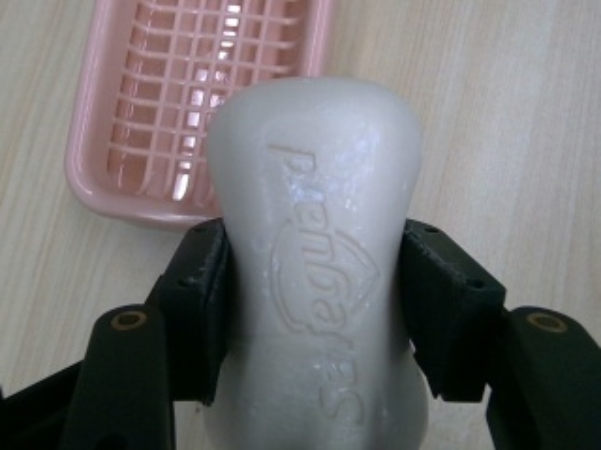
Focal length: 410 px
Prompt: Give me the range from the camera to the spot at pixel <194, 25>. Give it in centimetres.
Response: 16.1 cm

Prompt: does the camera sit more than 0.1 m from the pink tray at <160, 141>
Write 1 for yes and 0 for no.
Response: 1

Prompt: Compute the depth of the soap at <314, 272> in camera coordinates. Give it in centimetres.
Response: 7.4 cm

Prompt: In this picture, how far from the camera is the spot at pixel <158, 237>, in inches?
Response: 6.6 in

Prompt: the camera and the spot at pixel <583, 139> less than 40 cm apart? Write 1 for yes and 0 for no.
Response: 1

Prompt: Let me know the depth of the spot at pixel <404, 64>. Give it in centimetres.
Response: 17.0 cm

